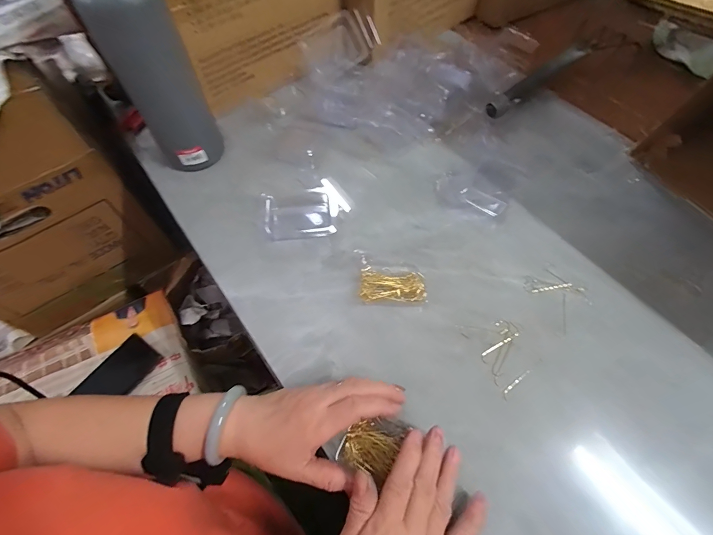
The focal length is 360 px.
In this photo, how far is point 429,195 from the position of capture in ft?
1.619

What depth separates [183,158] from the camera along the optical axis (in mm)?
487

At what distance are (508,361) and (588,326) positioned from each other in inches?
3.91

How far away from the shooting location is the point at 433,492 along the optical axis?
0.288m

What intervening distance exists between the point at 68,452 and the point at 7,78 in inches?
16.82

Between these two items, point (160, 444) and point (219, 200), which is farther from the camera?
point (219, 200)

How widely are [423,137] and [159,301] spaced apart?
0.587 meters

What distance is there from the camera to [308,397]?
0.312 m

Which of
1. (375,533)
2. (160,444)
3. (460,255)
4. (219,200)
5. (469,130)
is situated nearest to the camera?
(375,533)

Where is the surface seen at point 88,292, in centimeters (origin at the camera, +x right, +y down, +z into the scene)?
(-55.1, 5.2, 73.7)

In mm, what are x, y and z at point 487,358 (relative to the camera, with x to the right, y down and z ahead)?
(137, 95, 377)

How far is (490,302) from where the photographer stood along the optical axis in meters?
0.410

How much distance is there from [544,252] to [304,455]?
35.2 cm

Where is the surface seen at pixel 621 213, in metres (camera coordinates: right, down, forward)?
(0.339, -0.069, 0.458)

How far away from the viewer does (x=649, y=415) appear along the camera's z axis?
0.341 metres

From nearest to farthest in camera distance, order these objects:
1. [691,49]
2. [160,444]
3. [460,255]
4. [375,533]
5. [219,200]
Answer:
[375,533] < [160,444] < [460,255] < [219,200] < [691,49]

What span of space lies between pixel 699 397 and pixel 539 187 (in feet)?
0.947

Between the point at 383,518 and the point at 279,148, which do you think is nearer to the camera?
the point at 383,518

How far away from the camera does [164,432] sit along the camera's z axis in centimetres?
32.1

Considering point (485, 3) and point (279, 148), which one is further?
point (485, 3)

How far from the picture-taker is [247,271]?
43.3cm

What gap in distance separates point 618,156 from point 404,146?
30.8 centimetres

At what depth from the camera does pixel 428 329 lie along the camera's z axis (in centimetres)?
39.3
